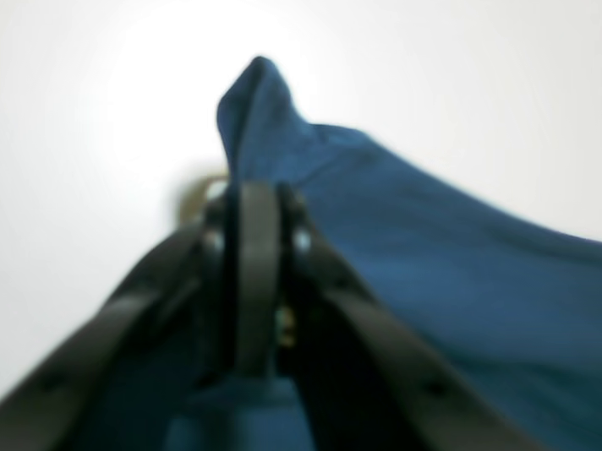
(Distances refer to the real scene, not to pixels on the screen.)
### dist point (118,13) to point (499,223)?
around 0.158 m

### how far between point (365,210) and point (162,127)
around 0.076 m

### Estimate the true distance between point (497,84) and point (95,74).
around 0.157 m

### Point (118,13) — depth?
around 0.151 m

